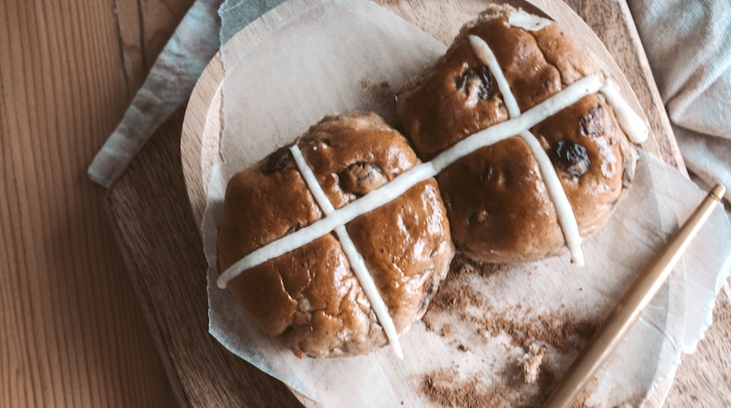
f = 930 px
Q: What's the end-to-end length of the icing stripe at column 414, row 177?
1. 14 cm
2. 20 cm
3. 30 cm
A: 1
